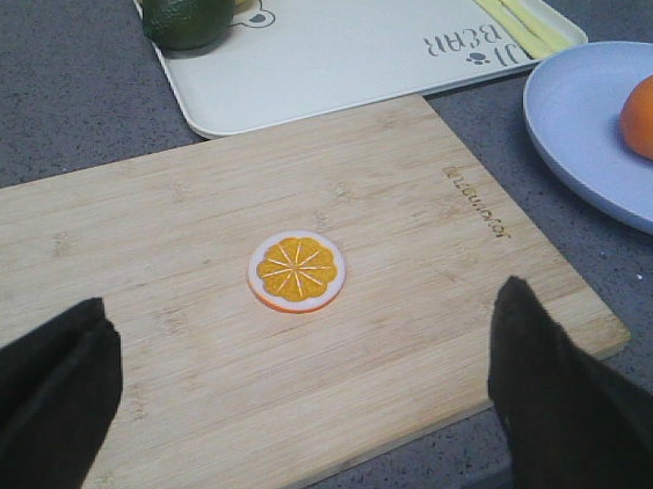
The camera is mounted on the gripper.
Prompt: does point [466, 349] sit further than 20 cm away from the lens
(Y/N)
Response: Y

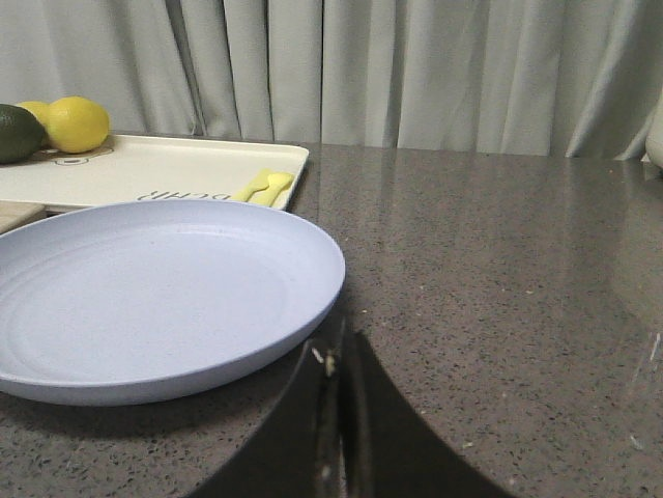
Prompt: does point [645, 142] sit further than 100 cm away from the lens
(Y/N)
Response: N

